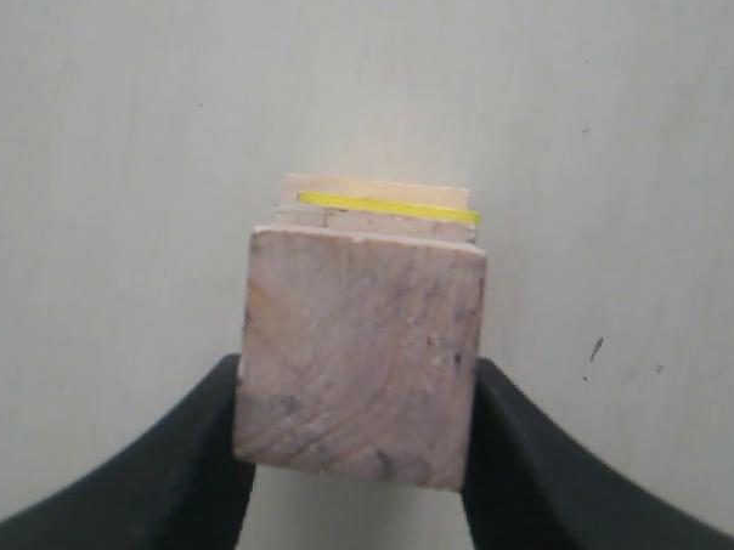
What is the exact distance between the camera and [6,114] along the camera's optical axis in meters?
0.35

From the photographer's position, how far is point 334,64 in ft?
1.09

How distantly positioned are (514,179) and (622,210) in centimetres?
5.8

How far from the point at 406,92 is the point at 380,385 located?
0.26m

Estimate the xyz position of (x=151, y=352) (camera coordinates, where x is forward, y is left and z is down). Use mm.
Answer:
(350, 125, 45)

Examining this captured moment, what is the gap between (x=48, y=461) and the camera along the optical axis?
359 mm

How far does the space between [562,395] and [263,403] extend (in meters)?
0.26

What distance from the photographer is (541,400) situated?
12.88 inches

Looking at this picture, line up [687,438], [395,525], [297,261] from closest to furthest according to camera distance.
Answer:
[395,525] → [297,261] → [687,438]

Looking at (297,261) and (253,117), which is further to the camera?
(253,117)

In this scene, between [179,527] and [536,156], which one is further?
[536,156]

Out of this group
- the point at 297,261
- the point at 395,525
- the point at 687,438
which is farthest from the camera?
the point at 687,438

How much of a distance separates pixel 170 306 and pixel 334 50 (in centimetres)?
17.5

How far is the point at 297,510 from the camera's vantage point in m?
0.07

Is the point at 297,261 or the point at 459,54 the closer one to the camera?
the point at 297,261

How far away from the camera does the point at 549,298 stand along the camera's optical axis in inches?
12.78

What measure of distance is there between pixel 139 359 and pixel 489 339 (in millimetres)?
201

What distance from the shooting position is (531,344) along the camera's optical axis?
327mm

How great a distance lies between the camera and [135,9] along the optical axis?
344 mm

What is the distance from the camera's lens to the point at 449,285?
0.10 meters

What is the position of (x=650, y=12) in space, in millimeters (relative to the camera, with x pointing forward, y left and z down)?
(314, -149, -138)

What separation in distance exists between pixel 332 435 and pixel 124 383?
0.30 metres

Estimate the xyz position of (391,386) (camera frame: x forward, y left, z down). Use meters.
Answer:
(0.099, -0.004, 0.018)
